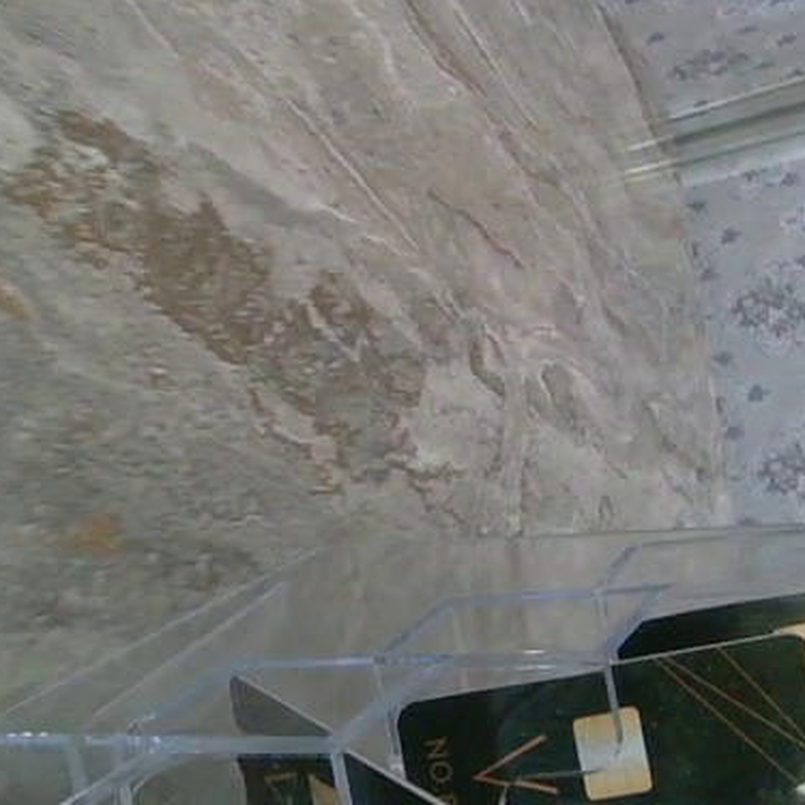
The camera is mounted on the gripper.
the black VIP credit card seen at (703,627) separation from fingertips (inches) = 2.8
